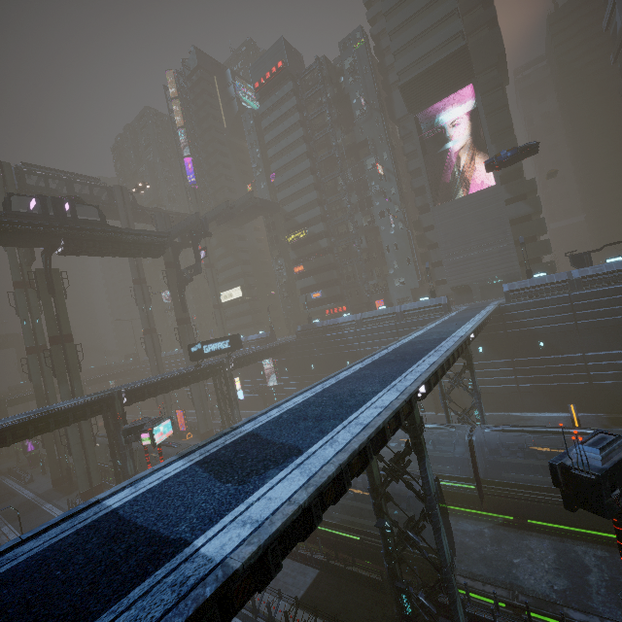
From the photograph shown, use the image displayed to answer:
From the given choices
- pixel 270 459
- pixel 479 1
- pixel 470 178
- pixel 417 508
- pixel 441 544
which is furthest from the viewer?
pixel 470 178

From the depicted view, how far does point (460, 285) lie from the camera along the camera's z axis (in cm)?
4619

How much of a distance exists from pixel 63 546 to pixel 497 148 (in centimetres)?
5655

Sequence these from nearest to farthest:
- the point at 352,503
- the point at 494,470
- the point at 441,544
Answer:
the point at 441,544 → the point at 352,503 → the point at 494,470

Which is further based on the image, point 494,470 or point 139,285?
point 139,285

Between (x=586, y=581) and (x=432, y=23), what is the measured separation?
58.7m

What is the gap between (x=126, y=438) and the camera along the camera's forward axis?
25672mm

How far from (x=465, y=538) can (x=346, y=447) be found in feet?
66.2

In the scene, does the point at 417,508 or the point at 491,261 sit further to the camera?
the point at 491,261

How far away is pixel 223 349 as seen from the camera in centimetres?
3866

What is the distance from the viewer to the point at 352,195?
5625 cm

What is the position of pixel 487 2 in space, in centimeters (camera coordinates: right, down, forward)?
(2489, -4353, 4388)

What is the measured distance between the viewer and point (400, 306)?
41469mm

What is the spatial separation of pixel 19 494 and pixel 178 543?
57027mm

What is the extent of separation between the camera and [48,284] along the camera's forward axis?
35719 millimetres

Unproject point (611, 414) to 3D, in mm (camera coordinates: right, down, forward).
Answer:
(28547, 9823, 29516)

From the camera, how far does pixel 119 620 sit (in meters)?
3.54

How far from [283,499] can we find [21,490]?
59.3 metres

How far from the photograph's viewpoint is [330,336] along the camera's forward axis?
155ft

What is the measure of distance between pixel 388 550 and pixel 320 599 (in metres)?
6.00

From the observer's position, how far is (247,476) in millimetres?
6363

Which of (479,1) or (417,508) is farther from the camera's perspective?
(479,1)

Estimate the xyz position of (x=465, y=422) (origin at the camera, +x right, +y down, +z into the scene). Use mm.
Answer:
(12236, 8839, 24703)
